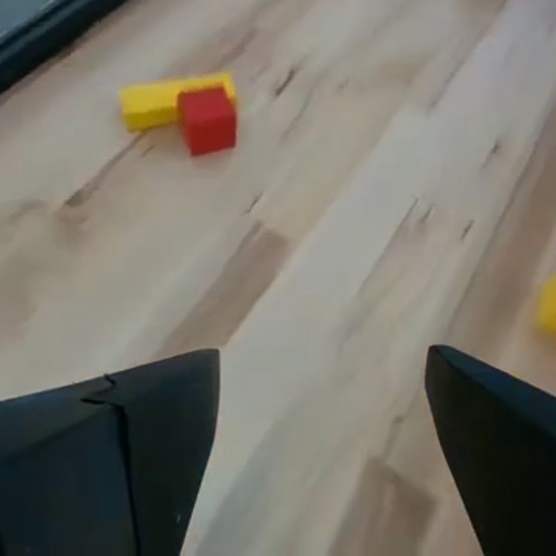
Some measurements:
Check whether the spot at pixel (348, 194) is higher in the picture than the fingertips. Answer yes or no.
Yes

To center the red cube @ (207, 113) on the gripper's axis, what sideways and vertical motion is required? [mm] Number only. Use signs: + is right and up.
-53, 49

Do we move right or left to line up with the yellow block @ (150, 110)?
left

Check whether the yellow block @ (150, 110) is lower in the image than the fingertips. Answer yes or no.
No

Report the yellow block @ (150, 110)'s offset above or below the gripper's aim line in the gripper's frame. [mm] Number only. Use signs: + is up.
50

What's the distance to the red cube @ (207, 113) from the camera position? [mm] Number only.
305

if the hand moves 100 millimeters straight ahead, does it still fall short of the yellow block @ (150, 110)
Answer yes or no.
Yes

